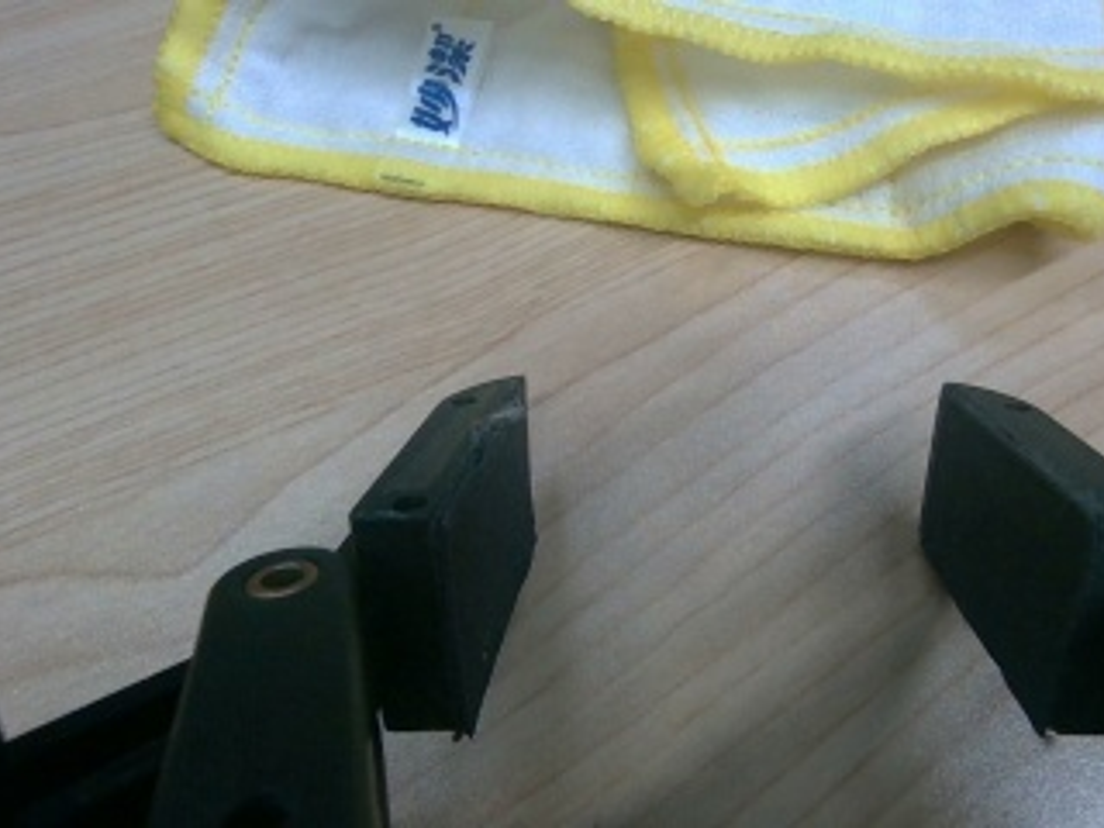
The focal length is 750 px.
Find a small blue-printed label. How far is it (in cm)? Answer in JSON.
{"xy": [446, 87], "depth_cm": 14.2}
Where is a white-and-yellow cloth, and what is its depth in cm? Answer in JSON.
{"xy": [853, 129], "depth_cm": 12.9}
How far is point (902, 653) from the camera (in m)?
0.099
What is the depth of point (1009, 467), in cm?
7.6
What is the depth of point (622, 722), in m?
0.095
